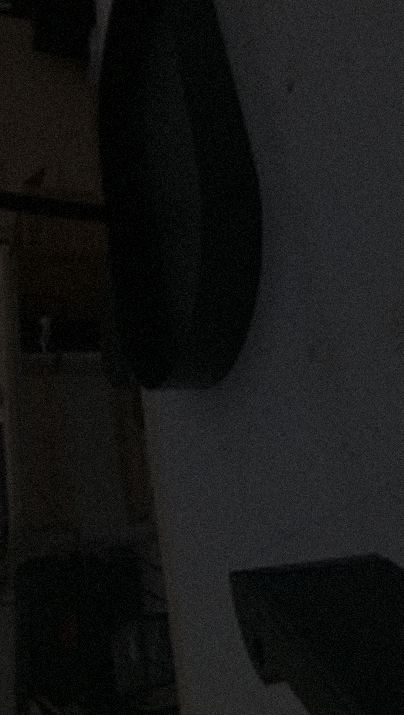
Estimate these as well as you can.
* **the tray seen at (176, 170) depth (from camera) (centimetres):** 41.3
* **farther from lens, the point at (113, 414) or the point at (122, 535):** point at (113, 414)
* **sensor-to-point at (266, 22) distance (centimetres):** 29.3
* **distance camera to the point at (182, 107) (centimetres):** 40.1
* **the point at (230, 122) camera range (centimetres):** 31.3
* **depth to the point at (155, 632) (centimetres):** 160.3
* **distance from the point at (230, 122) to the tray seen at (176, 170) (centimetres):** 10.4
